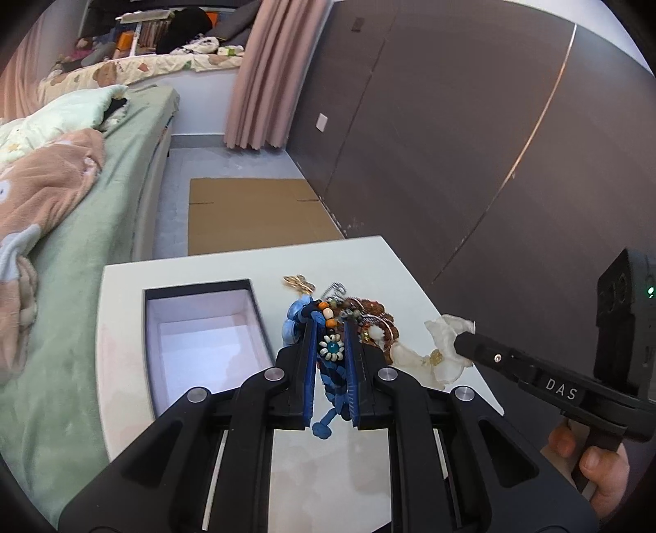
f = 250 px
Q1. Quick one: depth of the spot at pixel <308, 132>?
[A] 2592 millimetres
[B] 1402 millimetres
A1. [B] 1402 millimetres

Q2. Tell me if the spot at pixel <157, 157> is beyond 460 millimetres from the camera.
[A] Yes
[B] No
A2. [A] Yes

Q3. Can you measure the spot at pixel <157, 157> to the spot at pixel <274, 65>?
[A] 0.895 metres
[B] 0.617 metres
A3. [A] 0.895 metres

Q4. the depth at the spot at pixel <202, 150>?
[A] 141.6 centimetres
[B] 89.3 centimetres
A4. [A] 141.6 centimetres

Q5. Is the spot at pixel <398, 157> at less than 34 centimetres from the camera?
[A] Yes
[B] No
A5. [B] No

